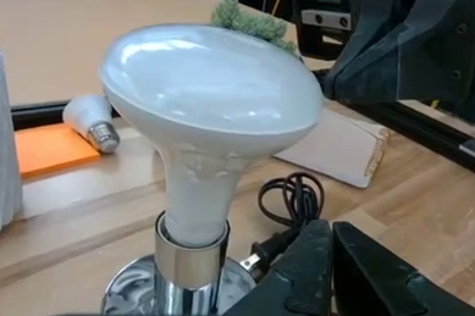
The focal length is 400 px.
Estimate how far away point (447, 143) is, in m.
0.56
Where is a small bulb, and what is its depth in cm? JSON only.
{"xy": [87, 110], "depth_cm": 39.3}
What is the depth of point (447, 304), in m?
0.06
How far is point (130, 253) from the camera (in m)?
0.29
